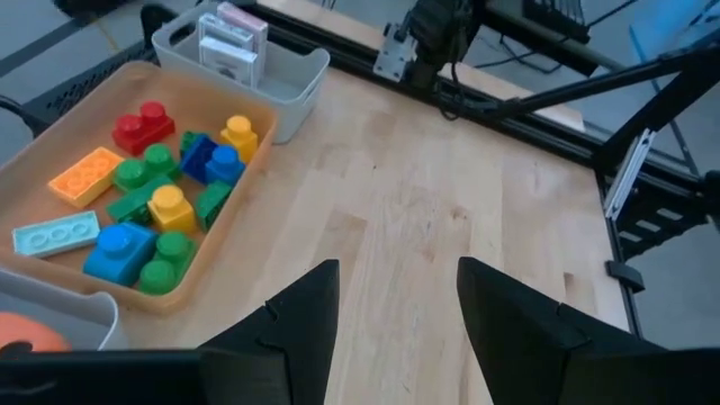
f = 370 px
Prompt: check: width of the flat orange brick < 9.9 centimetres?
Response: Yep.

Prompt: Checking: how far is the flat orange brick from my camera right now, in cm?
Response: 37.2 centimetres.

